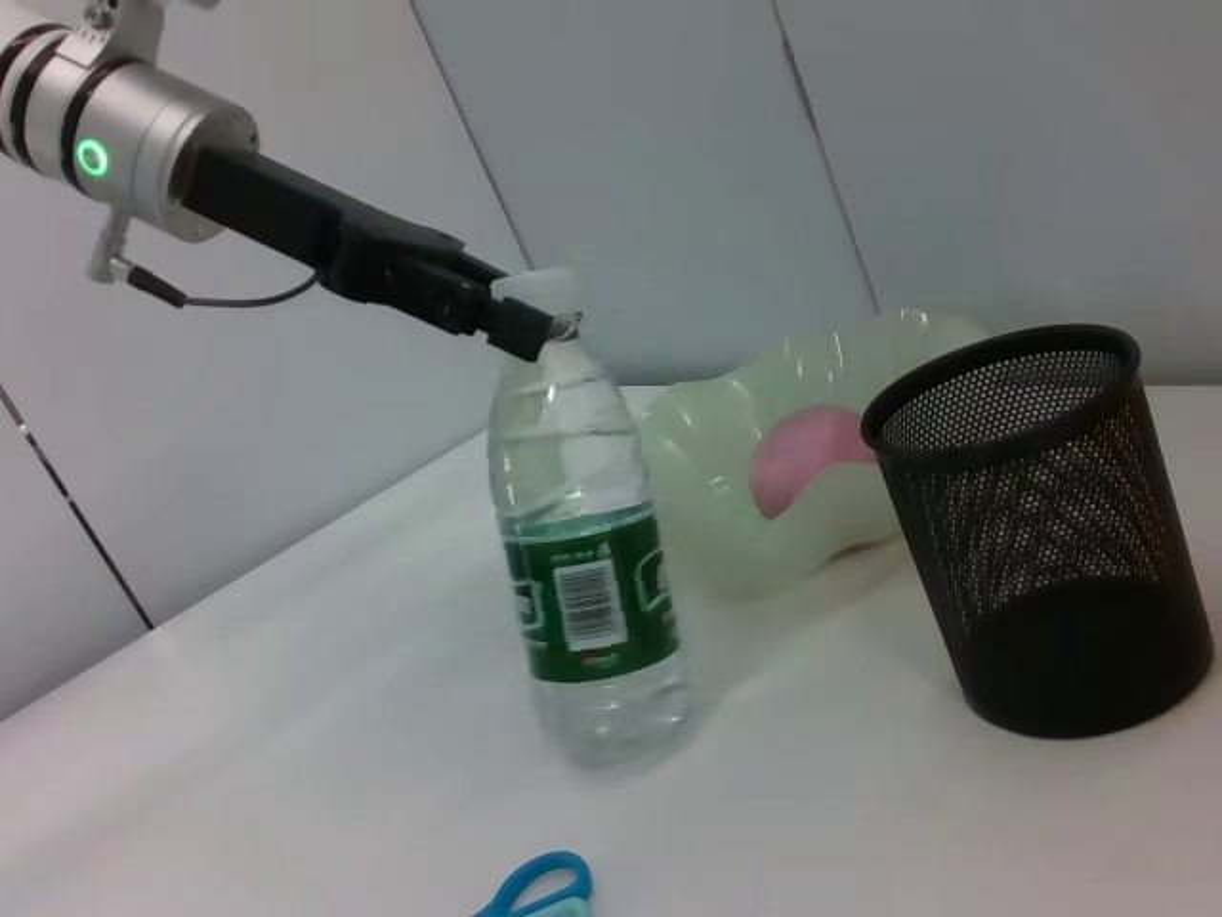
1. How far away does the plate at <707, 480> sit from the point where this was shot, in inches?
24.9
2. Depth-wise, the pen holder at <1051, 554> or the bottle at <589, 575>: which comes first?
pen holder
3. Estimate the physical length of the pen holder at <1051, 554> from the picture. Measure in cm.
13.0
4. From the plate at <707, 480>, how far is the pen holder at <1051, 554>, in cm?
30.6
